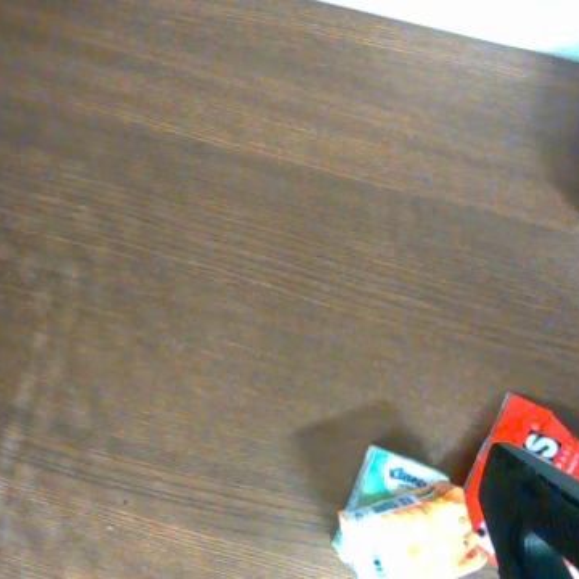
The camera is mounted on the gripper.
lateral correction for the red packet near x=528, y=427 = 21.2 centimeters to the right
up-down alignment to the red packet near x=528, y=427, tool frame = 17.6 centimeters down
